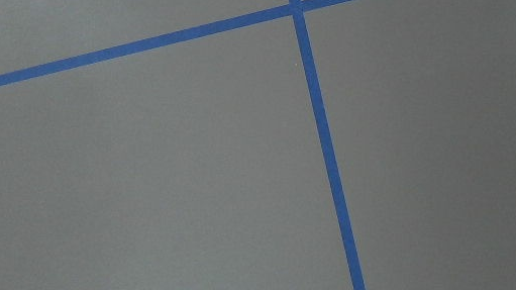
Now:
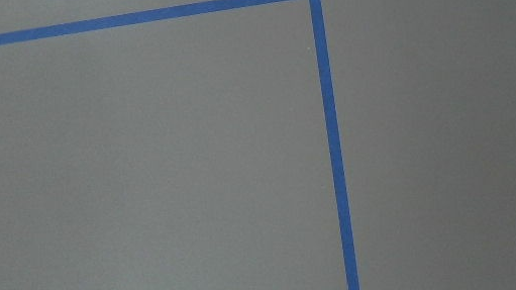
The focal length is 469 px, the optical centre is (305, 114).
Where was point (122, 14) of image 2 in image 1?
[112, 47]
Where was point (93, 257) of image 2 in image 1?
[103, 286]
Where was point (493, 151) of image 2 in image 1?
[486, 151]
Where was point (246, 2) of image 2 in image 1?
[232, 25]
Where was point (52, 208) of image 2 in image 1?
[59, 242]
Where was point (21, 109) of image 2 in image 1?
[22, 148]
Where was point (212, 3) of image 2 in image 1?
[198, 29]
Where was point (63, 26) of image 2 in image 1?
[55, 64]
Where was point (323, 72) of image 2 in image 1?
[313, 87]
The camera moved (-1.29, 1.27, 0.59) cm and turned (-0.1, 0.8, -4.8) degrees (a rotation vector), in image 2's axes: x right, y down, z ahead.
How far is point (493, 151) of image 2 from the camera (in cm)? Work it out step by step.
In image 1: (486, 151)
Lens distortion: small
Corrected for the turn = (486, 151) rotated by (0.1, -0.8, 4.8) degrees = (475, 165)
Disparity in x = 475 - 493 = -18 px
Pixels from centre = 475 - 305 = 170 px
Depth = (focal length * move right - pixels from centre * move ahead) / disparity = (469 * (-1.29) - 170 * 0.59) / (-18) = (-605.01 - 100.3) / (-18) = -705.31 / (-18) = 39.2 cm
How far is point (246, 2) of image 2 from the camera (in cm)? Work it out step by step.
In image 1: (232, 25)
Lens distortion: small
Corrected for the turn = (232, 25) rotated by (0.1, -0.8, 4.8) degrees = (233, 18)
Disparity in y = 18 - 2 = 16 px
Pixels from centre = 18 - 114 = -96 px
Depth = (focal length * move down - pixels from centre * move ahead) / disparity = (469 * 1.27 - (-96) * 0.59) / 16 = (595.63 - (-56.64)) / 16 = 652.27 / 16 = 40.8 cm
